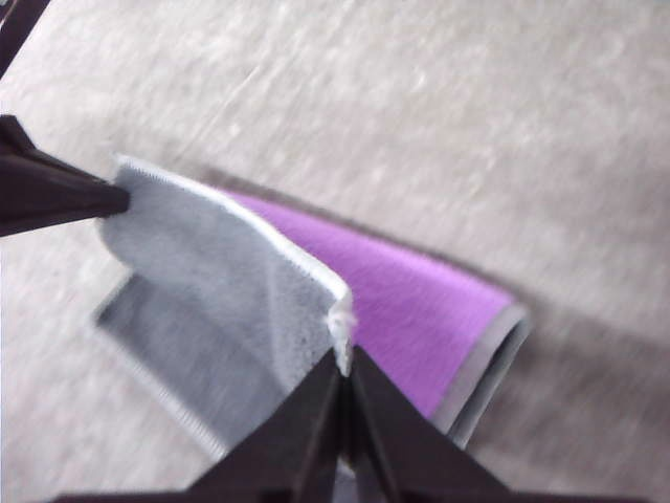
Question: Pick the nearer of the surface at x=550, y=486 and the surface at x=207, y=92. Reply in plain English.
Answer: Out of the surface at x=550, y=486 and the surface at x=207, y=92, closest to the camera is the surface at x=550, y=486.

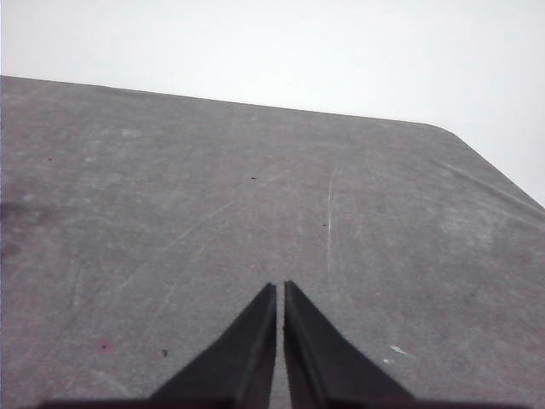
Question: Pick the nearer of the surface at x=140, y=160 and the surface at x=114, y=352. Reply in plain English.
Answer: Out of the surface at x=140, y=160 and the surface at x=114, y=352, closest to the camera is the surface at x=114, y=352.

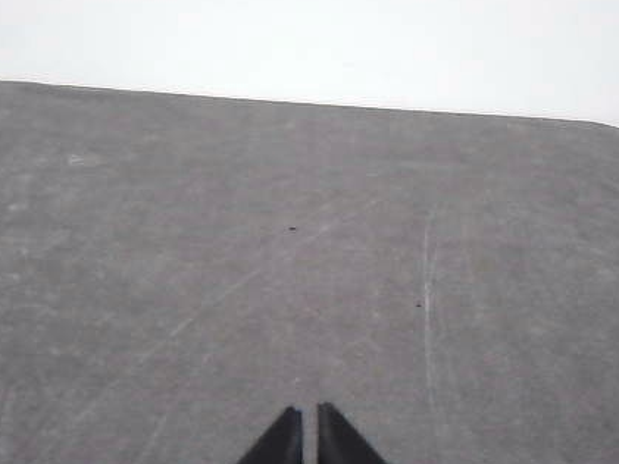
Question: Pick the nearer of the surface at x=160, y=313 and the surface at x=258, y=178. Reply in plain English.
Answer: Out of the surface at x=160, y=313 and the surface at x=258, y=178, closest to the camera is the surface at x=160, y=313.

